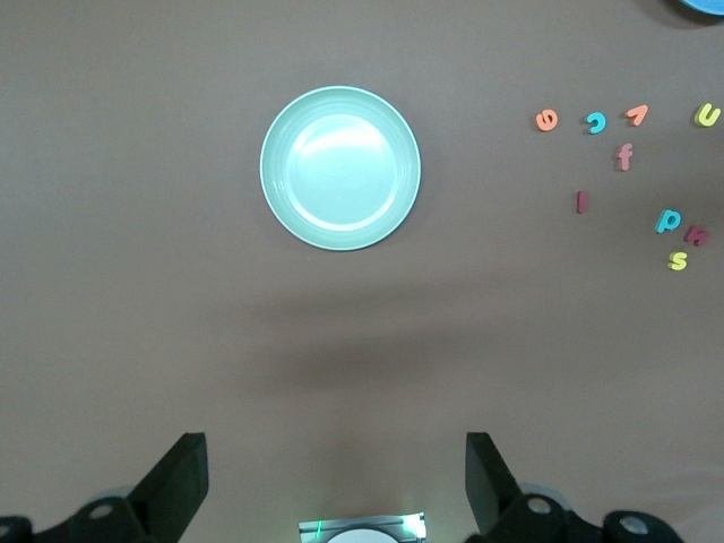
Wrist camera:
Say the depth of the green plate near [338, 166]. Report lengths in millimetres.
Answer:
555 millimetres
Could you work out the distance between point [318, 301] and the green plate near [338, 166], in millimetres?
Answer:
180 millimetres
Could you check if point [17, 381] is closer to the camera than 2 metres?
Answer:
yes
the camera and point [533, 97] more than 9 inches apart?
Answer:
yes
